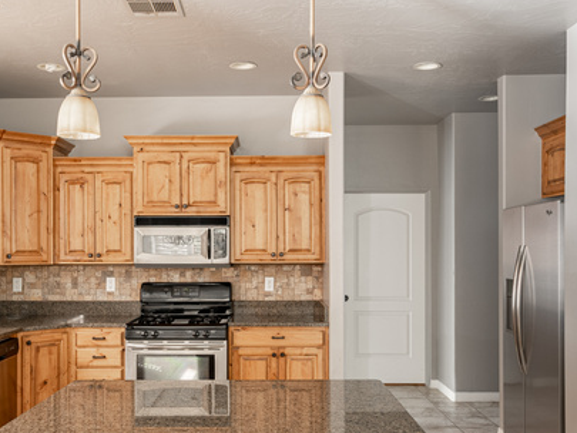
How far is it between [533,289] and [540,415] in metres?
0.80

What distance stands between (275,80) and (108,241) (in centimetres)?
177

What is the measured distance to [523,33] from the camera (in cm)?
407

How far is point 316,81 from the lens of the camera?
7.01ft

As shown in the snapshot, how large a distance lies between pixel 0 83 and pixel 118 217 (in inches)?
53.0

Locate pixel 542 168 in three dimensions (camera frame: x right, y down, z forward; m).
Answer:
(1.77, -0.32, 4.93)

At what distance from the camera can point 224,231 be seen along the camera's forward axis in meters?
5.10

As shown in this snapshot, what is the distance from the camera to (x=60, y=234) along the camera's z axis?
16.9 ft

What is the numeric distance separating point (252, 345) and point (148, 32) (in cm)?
222

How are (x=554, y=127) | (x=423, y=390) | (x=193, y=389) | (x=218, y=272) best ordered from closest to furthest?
(x=193, y=389)
(x=554, y=127)
(x=218, y=272)
(x=423, y=390)

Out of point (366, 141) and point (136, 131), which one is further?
point (366, 141)

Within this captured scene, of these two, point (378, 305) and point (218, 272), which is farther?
point (378, 305)

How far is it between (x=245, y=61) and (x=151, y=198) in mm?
1265

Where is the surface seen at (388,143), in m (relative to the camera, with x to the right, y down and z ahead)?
(0.97, -0.71, 6.89)

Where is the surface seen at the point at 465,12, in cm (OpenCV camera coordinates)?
(92, -106, 370)

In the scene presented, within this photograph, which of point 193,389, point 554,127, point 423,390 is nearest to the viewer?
point 193,389

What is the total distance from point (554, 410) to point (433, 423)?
4.83 feet

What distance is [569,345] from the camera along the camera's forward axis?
154 inches

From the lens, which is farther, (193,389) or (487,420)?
(487,420)

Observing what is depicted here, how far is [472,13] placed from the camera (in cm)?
373

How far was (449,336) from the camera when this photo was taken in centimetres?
642

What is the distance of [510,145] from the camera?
199 inches

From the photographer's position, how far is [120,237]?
17.0ft
